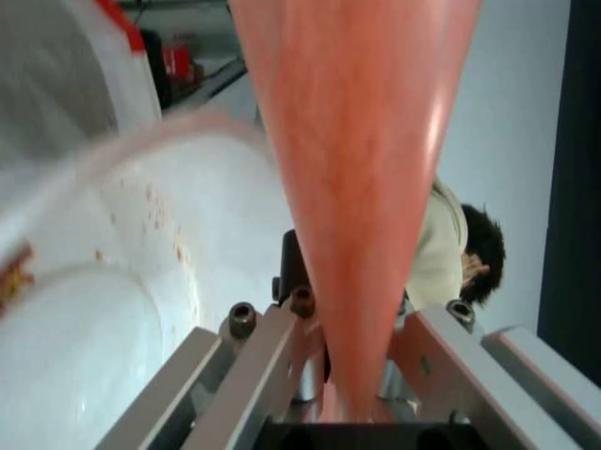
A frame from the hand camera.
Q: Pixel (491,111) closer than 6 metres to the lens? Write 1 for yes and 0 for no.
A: 1
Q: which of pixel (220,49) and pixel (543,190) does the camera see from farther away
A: Pixel (543,190).
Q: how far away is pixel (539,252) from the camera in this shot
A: Roughly 2.66 metres.
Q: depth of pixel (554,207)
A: Roughly 2.63 metres.
